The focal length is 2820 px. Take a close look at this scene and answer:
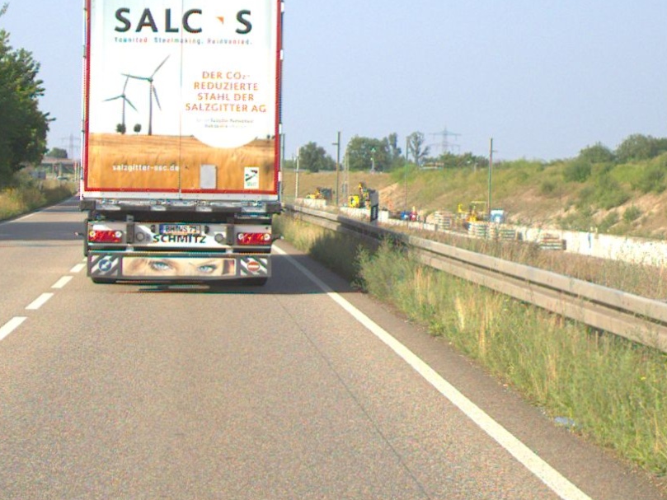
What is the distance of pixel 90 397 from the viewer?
1963 cm

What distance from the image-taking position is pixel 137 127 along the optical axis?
114 ft

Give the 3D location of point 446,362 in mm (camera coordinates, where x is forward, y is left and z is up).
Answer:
(23813, -947, -941)

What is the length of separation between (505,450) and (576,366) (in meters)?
2.77

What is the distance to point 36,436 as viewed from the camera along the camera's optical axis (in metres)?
16.7

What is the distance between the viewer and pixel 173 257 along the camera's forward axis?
4135 centimetres

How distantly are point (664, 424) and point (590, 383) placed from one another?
1880mm

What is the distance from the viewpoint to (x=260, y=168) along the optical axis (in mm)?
34940

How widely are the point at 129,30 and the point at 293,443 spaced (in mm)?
18825

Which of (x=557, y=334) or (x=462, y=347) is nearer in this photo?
(x=557, y=334)

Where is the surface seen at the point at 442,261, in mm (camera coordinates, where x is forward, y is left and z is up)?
(33739, -1290, -134)

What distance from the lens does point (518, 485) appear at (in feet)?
47.5

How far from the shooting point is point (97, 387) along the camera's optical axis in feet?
67.0

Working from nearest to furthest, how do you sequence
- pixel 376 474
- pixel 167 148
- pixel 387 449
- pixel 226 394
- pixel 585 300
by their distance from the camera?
pixel 376 474 < pixel 387 449 < pixel 226 394 < pixel 585 300 < pixel 167 148

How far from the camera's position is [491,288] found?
29.6 m

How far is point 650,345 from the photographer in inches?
719

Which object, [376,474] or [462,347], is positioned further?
[462,347]

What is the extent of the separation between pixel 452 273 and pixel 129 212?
411cm

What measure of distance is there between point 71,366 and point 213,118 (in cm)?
1247

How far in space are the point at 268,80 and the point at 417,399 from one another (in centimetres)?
1548

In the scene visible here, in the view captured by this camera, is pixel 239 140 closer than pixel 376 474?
No

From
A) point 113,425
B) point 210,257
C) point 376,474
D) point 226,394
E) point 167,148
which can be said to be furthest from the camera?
point 210,257

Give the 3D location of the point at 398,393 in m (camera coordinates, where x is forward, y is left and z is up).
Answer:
(20.37, -0.47, -1.03)
